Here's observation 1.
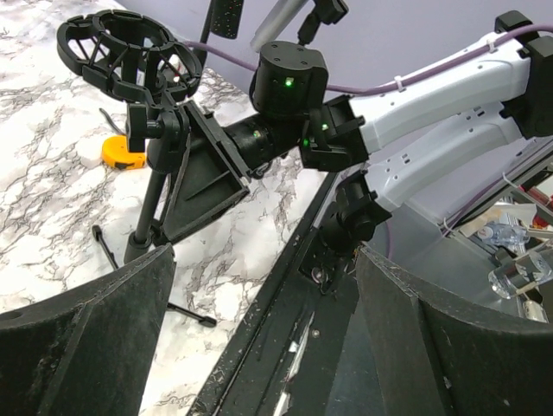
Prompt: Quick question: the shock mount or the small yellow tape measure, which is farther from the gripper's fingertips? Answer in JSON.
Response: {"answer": "small yellow tape measure"}

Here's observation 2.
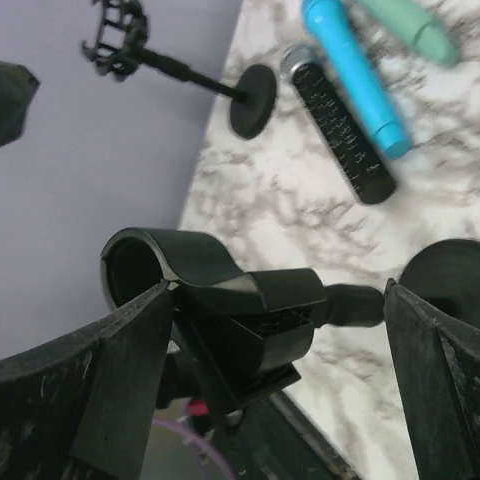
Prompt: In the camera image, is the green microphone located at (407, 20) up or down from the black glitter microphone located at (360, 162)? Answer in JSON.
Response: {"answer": "up"}

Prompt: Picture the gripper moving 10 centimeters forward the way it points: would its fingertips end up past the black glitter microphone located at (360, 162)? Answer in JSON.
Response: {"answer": false}

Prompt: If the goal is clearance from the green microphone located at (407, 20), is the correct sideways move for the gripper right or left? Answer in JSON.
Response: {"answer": "left"}

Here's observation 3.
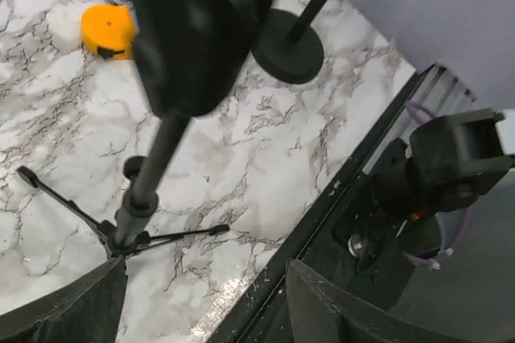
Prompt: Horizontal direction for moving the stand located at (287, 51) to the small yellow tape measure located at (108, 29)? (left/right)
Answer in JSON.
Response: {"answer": "left"}

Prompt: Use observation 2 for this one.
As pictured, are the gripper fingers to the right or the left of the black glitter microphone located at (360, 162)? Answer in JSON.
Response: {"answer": "left"}

